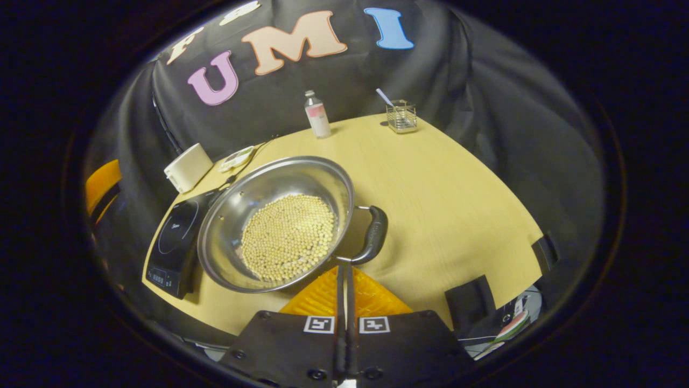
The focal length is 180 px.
How far is the point at column 424, row 137 beyond the point at column 464, row 242 as seen from the camera? Reply in plain English.
Close to 23 cm.
If I'm looking through this camera, how far away is the point at column 305, row 323? Reply in plain English.
Somewhere near 6 cm.
For this image, determine the depth of the point at column 309, row 245. Reply in plain English.
Roughly 25 cm from the viewpoint.
In three-dimensional space, how far apart are the point at column 464, row 242 and the point at column 436, row 183? Reply in plain English.
About 15 cm, straight-line.
Would the point at column 414, row 207 be more than 20 cm from the camera in this shot?
Yes.
